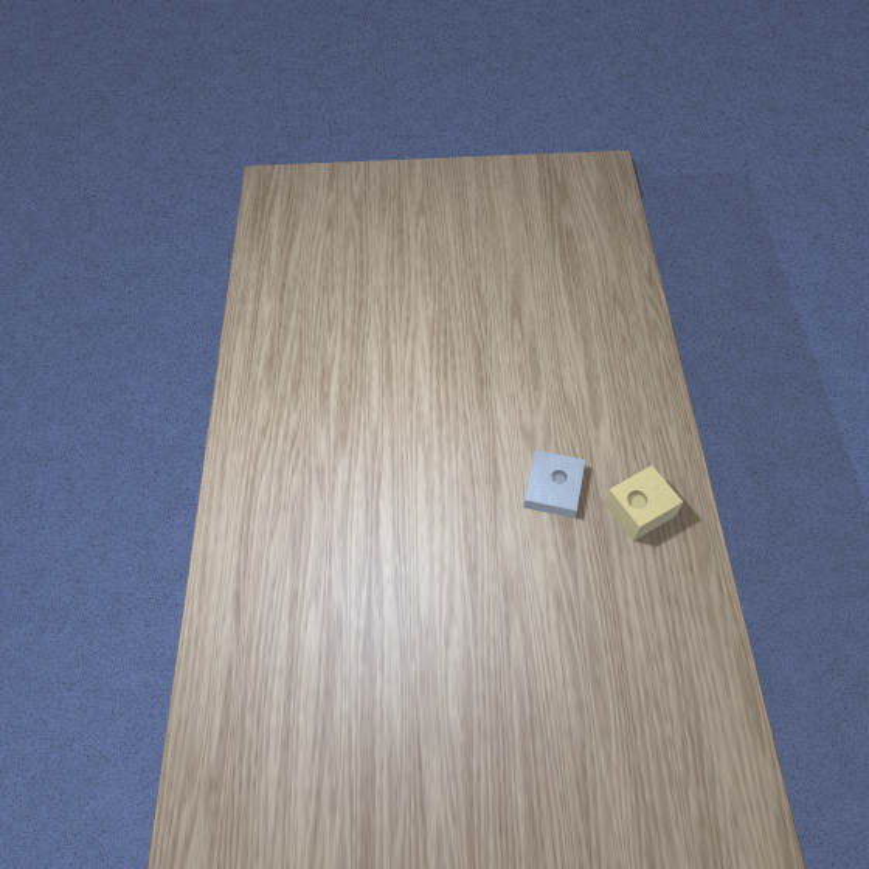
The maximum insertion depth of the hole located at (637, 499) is 1.0 cm.
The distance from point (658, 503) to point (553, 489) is 13.1 cm.
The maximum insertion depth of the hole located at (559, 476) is 1.1 cm.
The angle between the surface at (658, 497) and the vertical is 90 degrees.
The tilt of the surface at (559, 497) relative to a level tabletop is 1 degree.
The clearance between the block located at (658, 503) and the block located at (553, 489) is 3.4 cm.
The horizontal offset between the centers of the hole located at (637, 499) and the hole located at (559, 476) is 10.1 cm.
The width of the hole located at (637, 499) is 2.6 cm.
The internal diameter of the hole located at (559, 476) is 2.1 cm.
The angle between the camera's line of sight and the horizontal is 59 degrees.
